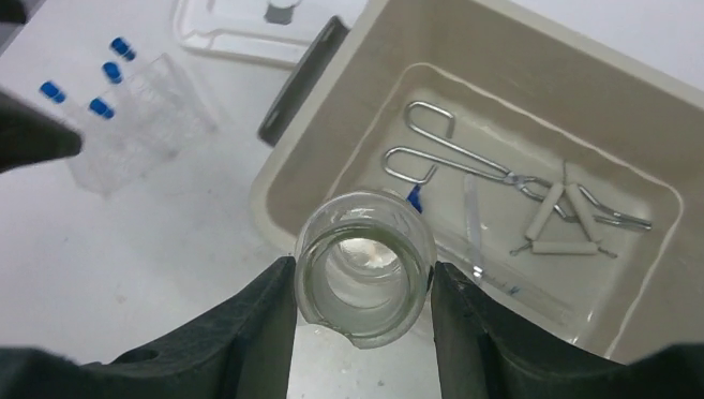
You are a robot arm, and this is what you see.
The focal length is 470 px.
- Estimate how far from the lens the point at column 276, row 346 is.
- 11.0 cm.
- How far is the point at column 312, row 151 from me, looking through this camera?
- 32.8 cm.
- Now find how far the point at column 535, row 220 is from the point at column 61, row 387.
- 40.8 cm.
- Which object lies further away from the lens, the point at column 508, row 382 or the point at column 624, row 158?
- The point at column 624, row 158.
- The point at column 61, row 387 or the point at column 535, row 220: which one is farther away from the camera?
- The point at column 535, row 220.
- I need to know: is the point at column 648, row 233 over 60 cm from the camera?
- No.
